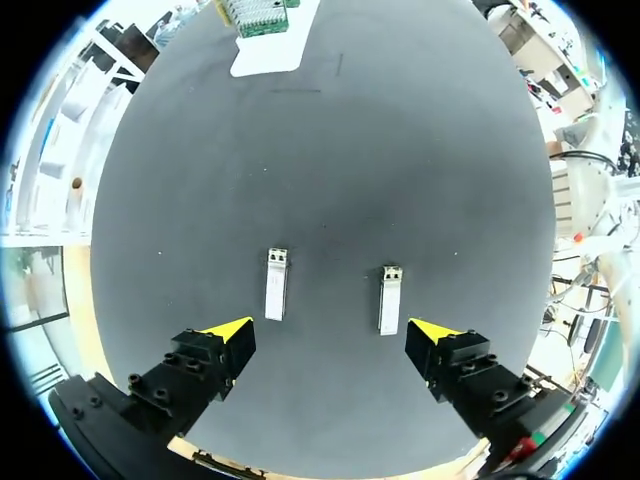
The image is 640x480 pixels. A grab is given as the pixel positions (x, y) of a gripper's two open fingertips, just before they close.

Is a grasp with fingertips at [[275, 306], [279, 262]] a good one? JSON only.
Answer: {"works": false, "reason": "too_narrow"}

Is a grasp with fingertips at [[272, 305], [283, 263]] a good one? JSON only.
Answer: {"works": false, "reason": "too_narrow"}

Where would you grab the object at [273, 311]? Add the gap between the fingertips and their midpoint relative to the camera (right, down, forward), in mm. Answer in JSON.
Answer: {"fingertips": [[256, 281], [300, 287]], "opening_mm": 37, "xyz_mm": [-42, 32, 162]}

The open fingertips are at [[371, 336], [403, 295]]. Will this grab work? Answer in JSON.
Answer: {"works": false, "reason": "slips"}

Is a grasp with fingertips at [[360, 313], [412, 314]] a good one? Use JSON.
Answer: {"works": true}

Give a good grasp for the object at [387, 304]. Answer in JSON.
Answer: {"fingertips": [[367, 301], [408, 299]]}

